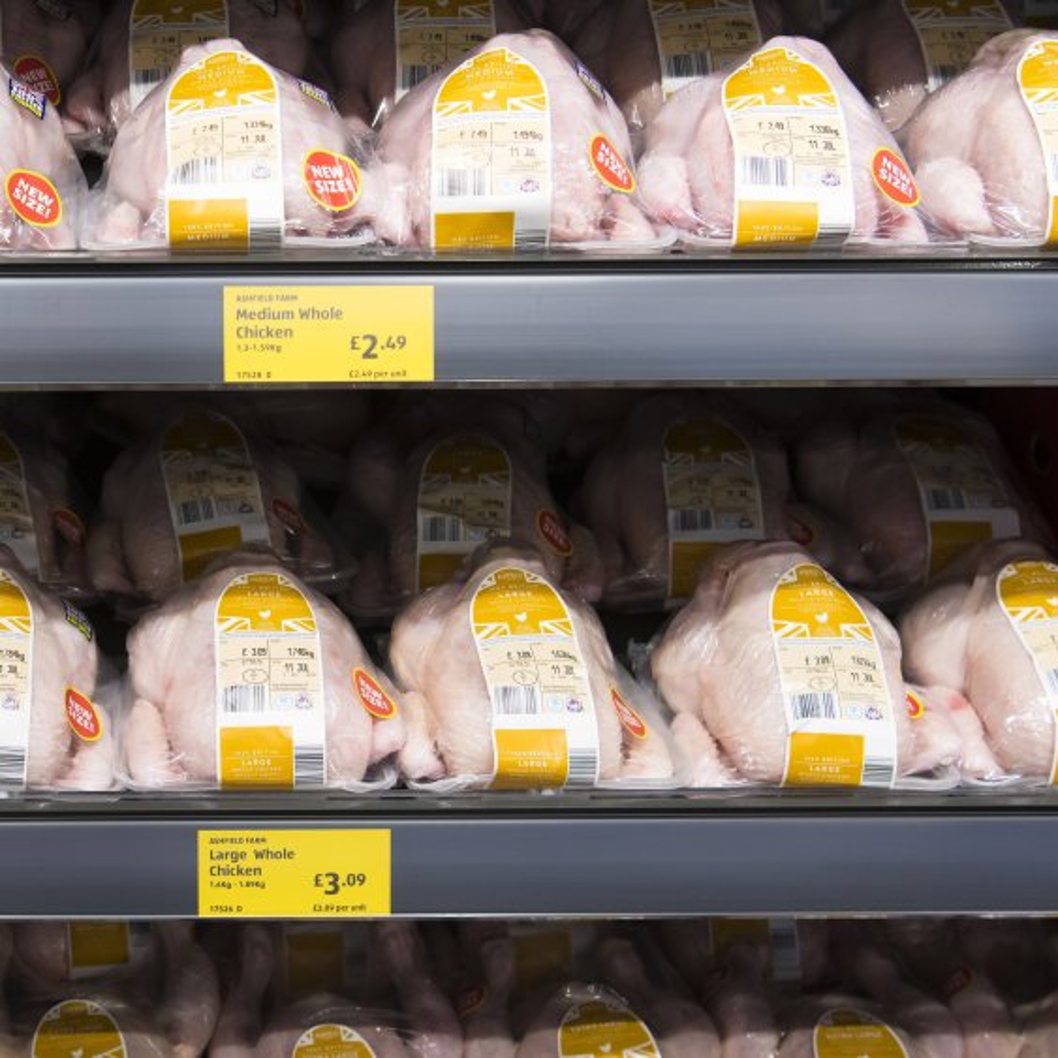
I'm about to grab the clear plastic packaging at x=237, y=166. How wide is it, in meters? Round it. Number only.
0.15
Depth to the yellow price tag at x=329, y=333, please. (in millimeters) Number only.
1144
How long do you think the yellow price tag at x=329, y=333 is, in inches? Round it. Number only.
4
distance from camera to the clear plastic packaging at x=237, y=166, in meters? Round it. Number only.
1.20
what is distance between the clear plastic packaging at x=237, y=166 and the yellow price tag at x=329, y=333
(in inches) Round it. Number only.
5
